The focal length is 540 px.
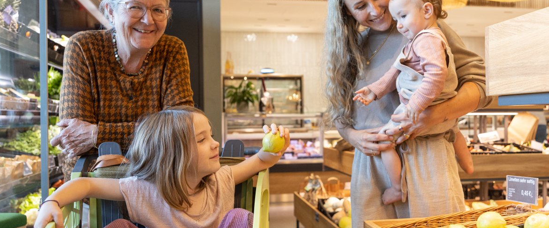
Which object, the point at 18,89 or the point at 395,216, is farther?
the point at 18,89

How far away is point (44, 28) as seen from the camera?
2563mm

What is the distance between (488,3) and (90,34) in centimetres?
716

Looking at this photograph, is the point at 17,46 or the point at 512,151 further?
the point at 512,151

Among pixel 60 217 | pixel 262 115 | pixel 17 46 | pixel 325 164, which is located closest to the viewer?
pixel 60 217

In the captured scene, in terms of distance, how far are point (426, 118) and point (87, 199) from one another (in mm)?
1135

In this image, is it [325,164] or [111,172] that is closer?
[111,172]

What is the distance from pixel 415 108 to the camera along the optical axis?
5.26ft

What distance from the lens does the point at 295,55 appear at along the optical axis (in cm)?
1052

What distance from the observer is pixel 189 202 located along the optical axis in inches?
65.8

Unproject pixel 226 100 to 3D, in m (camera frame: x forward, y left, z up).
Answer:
(9.53, 0.83, 0.23)

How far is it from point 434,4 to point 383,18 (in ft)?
0.59

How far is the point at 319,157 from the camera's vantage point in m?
7.07

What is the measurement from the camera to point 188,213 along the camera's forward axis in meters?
1.67

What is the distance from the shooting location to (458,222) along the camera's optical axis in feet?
5.09

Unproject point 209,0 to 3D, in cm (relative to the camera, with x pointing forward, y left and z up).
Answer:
(735, 86, 153)

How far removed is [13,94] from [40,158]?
0.51 meters

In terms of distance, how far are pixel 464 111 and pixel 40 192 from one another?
2828mm

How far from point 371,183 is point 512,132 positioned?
149 inches

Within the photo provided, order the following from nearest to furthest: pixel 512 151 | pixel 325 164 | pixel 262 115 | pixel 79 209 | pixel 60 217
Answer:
pixel 60 217
pixel 79 209
pixel 512 151
pixel 325 164
pixel 262 115

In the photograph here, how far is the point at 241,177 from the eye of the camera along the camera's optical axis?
5.93 ft

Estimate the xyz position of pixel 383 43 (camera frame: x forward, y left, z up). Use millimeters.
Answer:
(1892, -390, 252)

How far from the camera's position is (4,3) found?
2.97 metres
